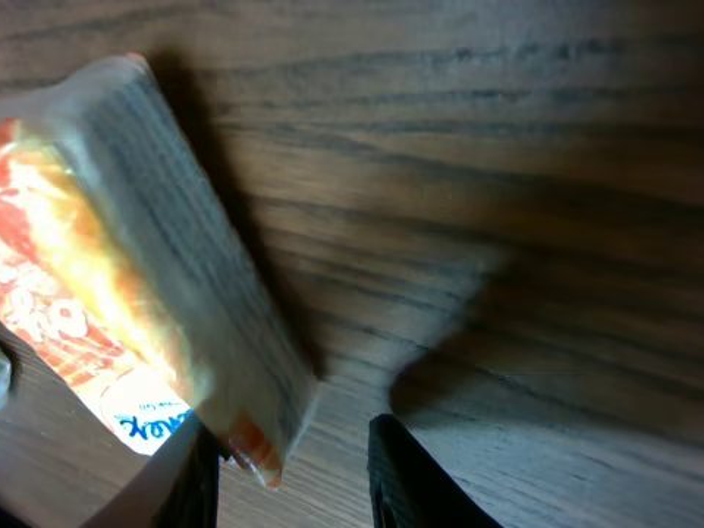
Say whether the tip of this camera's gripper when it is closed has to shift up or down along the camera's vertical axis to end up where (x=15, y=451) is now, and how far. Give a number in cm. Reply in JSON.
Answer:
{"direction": "down", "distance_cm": 7.3}

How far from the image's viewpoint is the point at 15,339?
0.16m

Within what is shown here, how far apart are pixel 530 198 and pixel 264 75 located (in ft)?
0.13

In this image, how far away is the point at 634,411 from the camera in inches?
2.95

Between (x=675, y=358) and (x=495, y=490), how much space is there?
0.154 ft

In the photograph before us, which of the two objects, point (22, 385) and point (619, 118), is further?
point (22, 385)

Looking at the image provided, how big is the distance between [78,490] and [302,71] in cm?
26.3

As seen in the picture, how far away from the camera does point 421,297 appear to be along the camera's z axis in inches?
3.11

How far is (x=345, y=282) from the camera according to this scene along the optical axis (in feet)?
0.27

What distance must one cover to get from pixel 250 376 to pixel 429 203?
42mm

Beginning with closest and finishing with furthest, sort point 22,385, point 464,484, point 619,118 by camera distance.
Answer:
point 619,118
point 464,484
point 22,385

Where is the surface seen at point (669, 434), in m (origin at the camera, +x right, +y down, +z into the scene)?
(0.047, 0.025, 0.075)

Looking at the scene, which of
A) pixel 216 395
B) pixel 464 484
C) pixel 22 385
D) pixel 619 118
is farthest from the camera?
pixel 22 385

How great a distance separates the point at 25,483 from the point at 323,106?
0.34 meters

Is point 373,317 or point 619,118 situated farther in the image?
point 373,317

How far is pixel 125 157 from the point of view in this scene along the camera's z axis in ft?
0.21

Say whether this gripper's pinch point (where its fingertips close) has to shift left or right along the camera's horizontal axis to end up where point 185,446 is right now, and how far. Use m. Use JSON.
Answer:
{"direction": "left", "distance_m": 0.017}

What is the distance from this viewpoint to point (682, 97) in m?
0.05

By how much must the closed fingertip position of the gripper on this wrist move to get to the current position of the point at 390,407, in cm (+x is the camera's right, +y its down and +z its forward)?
(1.7, -0.6, 0.3)

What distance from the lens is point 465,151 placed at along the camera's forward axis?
2.48 inches

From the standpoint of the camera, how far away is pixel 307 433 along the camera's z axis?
114 mm

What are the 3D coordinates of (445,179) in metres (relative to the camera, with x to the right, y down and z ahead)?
(0.013, -0.011, 0.066)

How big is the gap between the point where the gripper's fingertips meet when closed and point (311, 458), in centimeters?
2.9

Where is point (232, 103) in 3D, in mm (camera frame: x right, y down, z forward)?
(-19, -25, 73)

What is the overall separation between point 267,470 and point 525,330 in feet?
0.17

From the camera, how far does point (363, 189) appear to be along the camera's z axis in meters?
0.07

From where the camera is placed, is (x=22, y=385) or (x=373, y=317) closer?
(x=373, y=317)
